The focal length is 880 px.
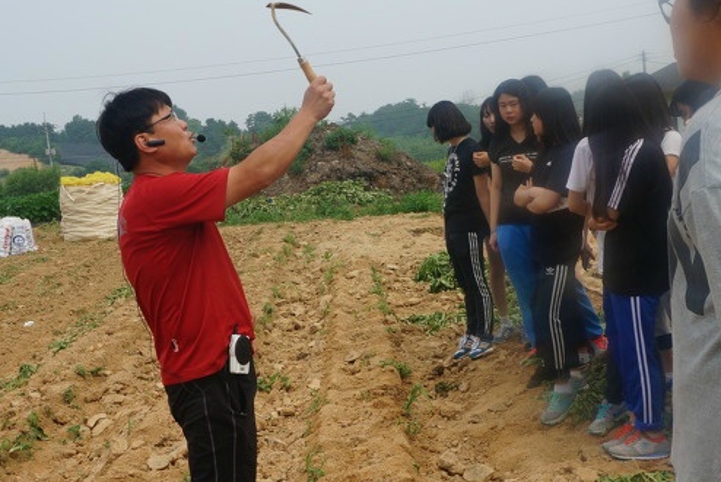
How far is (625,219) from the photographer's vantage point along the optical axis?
13.0 feet

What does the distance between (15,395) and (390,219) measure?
11.7m

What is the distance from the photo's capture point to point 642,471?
3.85 metres

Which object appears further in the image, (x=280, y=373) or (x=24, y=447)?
(x=280, y=373)

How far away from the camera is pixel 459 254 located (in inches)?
247

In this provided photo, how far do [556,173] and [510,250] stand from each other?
2.63 feet

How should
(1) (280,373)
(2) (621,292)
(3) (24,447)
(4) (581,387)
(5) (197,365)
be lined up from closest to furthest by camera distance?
(5) (197,365), (2) (621,292), (4) (581,387), (3) (24,447), (1) (280,373)

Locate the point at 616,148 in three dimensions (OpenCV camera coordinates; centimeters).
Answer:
(118, -43, 396)

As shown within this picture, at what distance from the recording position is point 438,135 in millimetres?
6237

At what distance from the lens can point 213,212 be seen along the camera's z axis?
2905mm

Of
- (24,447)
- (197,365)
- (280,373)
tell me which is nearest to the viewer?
(197,365)

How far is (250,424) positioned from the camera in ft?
10.3

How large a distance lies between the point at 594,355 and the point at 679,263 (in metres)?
3.83

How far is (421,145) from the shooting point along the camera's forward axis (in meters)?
44.5

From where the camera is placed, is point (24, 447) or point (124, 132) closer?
point (124, 132)

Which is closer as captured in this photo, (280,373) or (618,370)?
(618,370)

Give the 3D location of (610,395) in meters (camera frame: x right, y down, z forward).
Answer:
(1.30, 0.80, 4.40)

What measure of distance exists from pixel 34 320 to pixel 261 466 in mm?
5928

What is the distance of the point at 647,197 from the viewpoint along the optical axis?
12.8ft

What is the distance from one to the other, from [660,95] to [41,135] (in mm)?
85373

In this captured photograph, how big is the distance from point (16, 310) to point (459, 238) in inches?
265

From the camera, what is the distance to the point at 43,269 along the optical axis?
14.8 metres

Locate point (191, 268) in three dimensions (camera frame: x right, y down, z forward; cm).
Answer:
(-56, 10, 308)
